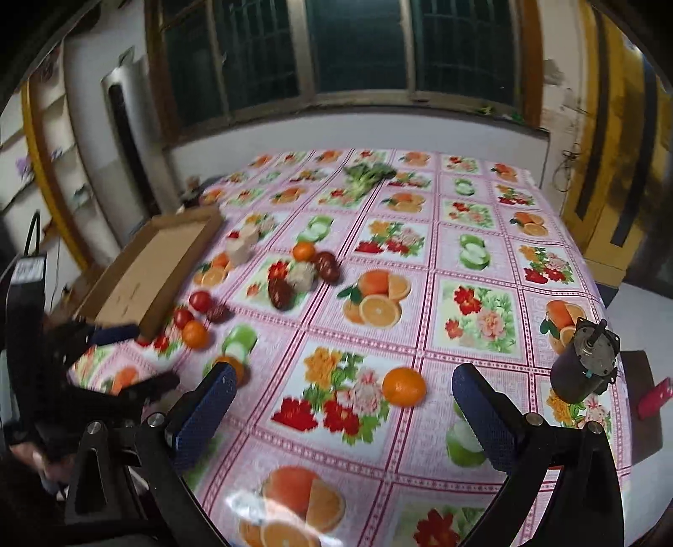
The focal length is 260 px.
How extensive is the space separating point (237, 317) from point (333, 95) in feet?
5.037

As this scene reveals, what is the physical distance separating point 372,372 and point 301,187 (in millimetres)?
471

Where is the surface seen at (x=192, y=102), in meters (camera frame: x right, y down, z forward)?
(-1.220, -1.508, 1.411)

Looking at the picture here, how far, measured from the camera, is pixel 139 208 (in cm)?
159.4

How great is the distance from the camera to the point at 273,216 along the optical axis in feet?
1.542

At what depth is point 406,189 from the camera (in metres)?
0.504

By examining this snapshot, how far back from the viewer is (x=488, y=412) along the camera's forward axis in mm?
76

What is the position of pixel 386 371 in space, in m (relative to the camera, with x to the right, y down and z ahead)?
(0.040, 0.076, 0.232)

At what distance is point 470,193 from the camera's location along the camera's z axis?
18.82 inches

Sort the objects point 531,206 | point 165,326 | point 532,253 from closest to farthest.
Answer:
point 165,326, point 532,253, point 531,206

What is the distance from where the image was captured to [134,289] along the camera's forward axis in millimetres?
349

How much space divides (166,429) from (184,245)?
0.462 m

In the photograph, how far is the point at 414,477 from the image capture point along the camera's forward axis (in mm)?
152

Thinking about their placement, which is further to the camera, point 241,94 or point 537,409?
point 241,94

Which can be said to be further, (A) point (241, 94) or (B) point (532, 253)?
(A) point (241, 94)

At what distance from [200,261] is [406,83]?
4.659 ft

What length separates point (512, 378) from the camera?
203 mm
